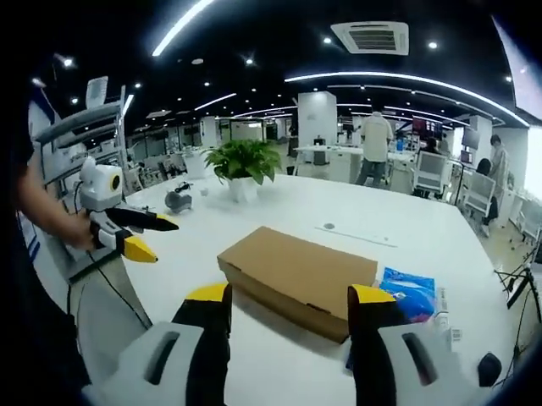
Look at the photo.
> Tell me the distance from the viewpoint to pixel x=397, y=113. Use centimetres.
480.1 centimetres
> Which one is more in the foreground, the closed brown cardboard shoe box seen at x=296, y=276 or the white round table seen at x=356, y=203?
The closed brown cardboard shoe box
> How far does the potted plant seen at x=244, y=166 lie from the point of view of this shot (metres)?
0.756 metres
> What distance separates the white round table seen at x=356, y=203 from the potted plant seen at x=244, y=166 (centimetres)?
54.9 centimetres
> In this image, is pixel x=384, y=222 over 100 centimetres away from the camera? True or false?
False
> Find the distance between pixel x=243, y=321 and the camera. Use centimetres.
29.2 centimetres
